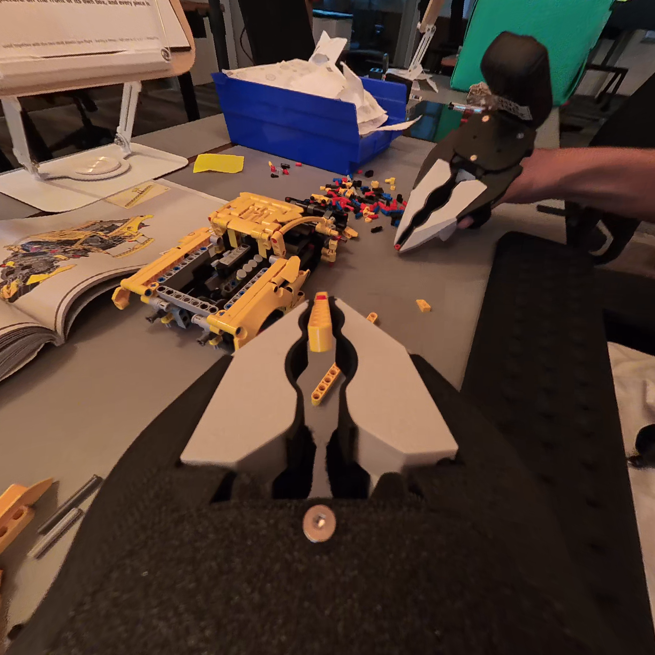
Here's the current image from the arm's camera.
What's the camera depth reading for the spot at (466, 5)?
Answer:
The depth is 178.6 inches.
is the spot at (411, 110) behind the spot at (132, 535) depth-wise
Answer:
yes
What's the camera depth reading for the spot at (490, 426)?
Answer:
Approximately 2.8 inches.
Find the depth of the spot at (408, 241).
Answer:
Depth: 12.3 inches.
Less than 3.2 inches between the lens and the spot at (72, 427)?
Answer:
no
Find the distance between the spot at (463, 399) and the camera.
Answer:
3.1 inches from the camera.
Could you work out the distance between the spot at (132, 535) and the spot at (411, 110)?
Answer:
Best guess: 42.1 inches.
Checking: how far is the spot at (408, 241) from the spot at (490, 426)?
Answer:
I'd say 10.8 inches.
